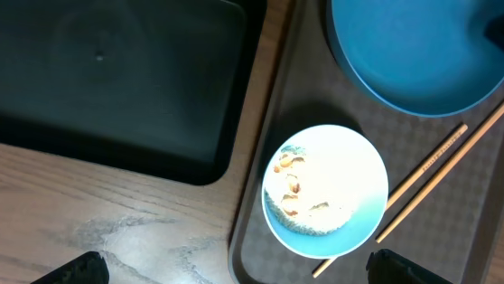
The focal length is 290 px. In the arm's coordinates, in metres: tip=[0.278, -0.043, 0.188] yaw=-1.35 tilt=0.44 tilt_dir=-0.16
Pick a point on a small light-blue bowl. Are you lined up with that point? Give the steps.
Small light-blue bowl: at (358, 164)
Going straight down, the gripper lands at: (198, 188)
Error right in the image ≈ 0.150 m
Error up in the image ≈ 0.026 m
Image right, in the arm's axes = (cos(yaw), sin(yaw)) = (cos(-1.35), sin(-1.35)) = (0.219, -0.976)
Image up, in the arm's axes = (-sin(yaw), cos(yaw)) = (0.976, 0.219)
Move = error right · image right + error up · image up = 0.150 · (0.219, -0.976) + 0.026 · (0.976, 0.219) = (0.058, -0.141) m
New position = tip + move = (0.278, -0.043) + (0.058, -0.141) = (0.336, -0.184) m
Length of the move = √(0.058² + (-0.141)²) = 0.152 m
Lined up (within 0.02 m)? 0.152 ≥ 0.02, so no
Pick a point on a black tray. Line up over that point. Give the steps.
Black tray: at (444, 236)
Going straight down, the gripper lands at: (198, 188)
Error right in the image ≈ 0.283 m
Error up in the image ≈ -0.058 m
Image right, in the arm's axes = (cos(yaw), sin(yaw)) = (cos(-1.35), sin(-1.35)) = (0.219, -0.976)
Image up, in the arm's axes = (-sin(yaw), cos(yaw)) = (0.976, 0.219)
Move = error right · image right + error up · image up = 0.283 · (0.219, -0.976) + (-0.058) · (0.976, 0.219) = (0.005, -0.289) m
New position = tip + move = (0.278, -0.043) + (0.005, -0.289) = (0.283, -0.332) m
Length of the move = √(0.005² + (-0.289)²) = 0.289 m
Lined up before the move (within 0.02 m)? 0.289 ≥ 0.02, so no
